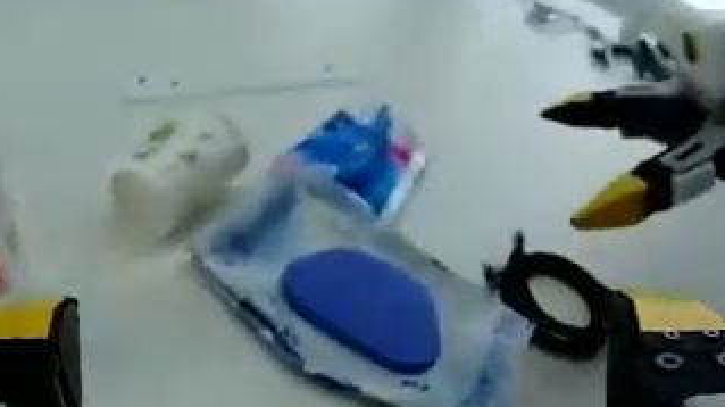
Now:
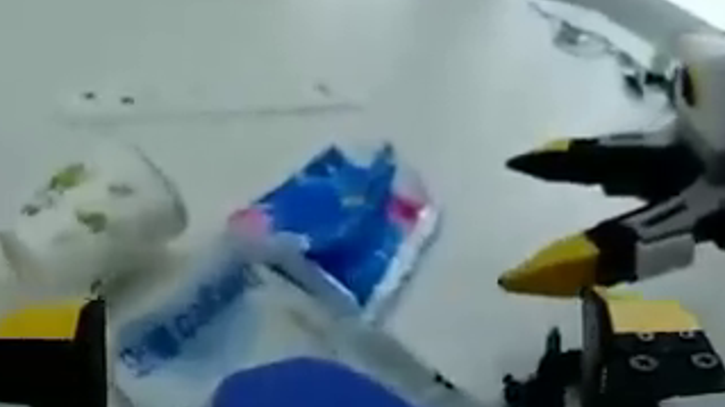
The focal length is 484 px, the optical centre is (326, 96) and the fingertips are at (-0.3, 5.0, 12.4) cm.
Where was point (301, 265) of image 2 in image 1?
[331, 187]
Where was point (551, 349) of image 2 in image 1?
[516, 248]
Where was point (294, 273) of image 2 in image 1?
[325, 195]
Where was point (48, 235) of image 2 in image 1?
[159, 168]
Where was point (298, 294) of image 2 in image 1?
[330, 208]
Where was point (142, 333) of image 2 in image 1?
[224, 237]
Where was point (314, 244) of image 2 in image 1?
[341, 172]
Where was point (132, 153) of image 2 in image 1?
[209, 112]
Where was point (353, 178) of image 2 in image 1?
[358, 132]
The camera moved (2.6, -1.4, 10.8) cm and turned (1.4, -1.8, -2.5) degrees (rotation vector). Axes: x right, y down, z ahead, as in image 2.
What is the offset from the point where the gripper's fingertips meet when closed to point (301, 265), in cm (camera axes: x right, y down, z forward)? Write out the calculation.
Same point in image 1: (331, 187)
Lens distortion: too large to triangulate
Estimated depth ≈ 24.7 cm
Right of the camera ≈ -1.3 cm
Down from the camera ≈ 9.0 cm
From the fingertips = (right, down, depth) - fingertips = (-1.3, 9.0, 24.7) - (-0.3, 5.0, 12.4) = (-1.0, 4.0, 12.3) cm
Is that point where the fingertips would close? no
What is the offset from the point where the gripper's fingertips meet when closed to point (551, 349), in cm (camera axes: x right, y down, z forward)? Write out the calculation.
Same point in image 1: (516, 248)
Lens distortion: too large to triangulate
Estimated depth ≈ 23.4 cm
Right of the camera ≈ 13.2 cm
Down from the camera ≈ 14.8 cm
From the fingertips = (right, down, depth) - fingertips = (13.2, 14.8, 23.4) - (-0.3, 5.0, 12.4) = (13.5, 9.8, 11.0) cm
Is that point where the fingertips would close? no
